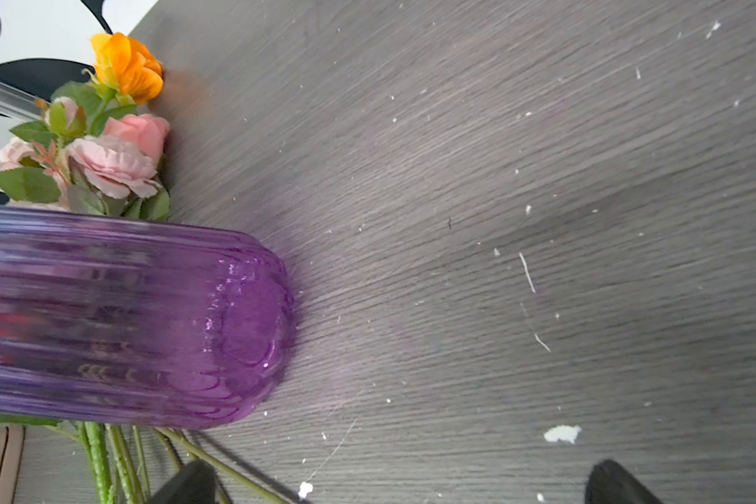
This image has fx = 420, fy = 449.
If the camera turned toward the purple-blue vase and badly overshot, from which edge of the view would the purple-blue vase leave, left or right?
right

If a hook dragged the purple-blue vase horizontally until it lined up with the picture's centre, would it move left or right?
right

